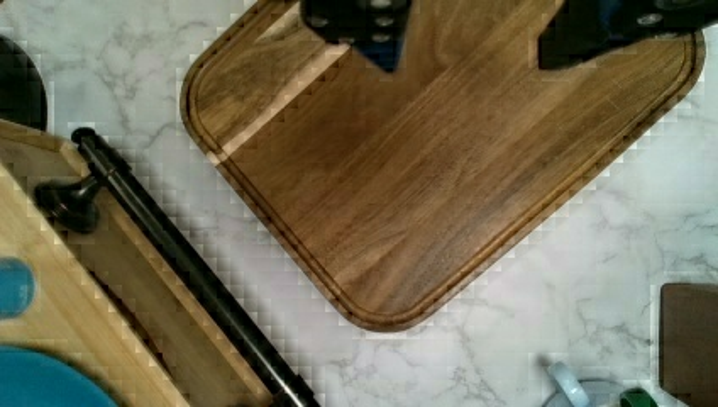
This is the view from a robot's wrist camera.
**Question:** Can you tell how far pixel column 693, row 144 is from the camera (m)?
**Answer:** 0.438

**Question:** Which lies at the greater depth: the handle at column 185, row 262 or the walnut cutting board at column 424, row 170?
**Answer:** walnut cutting board

**Question:** How far from the camera would you say pixel column 205, row 217 is (m)?
**Answer:** 0.476

**Question:** Assess if pixel column 61, row 217 is at a larger distance from the camera than pixel column 512, row 161.
**Answer:** No.

**Question:** need distance the handle at column 185, row 262 to pixel column 512, row 161
(Unit: m)
**Answer:** 0.272

**Question:** Let me check the distance from pixel column 481, row 173 to the walnut cutting board at column 424, row 170. (Unit: m)
**Answer:** 0.048

**Question:** Depth check: is pixel column 29, row 41 in front of pixel column 573, row 185 from the camera's point of view?
**Answer:** No.

